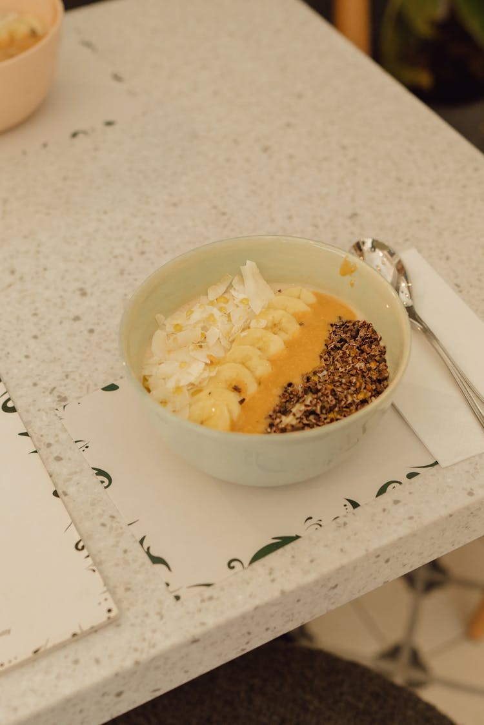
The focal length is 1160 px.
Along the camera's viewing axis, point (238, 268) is 66 centimetres out.
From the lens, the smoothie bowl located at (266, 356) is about 62 centimetres away.
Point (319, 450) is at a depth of 57 centimetres.
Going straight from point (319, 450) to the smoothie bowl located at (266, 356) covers 7 centimetres.
